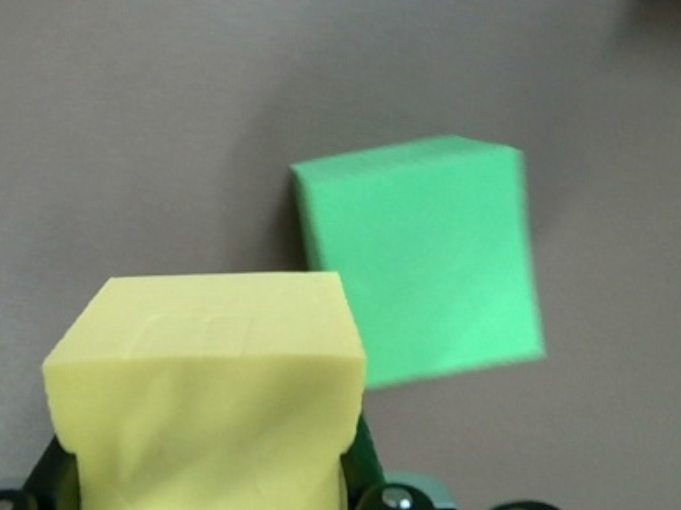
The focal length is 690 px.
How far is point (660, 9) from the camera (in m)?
0.243
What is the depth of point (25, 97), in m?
0.242
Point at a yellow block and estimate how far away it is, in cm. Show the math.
Location: (207, 392)
Edge pixels: (60, 441), (351, 441)
Apparent size = 351 - 60 = 291 px
True size ≈ 5.6 cm
Depth = focal length × true size / apparent size = 690 × 5.6 / 291 = 13.3 cm
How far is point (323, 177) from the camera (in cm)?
20.2
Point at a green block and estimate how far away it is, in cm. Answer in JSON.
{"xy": [419, 221], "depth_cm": 19.1}
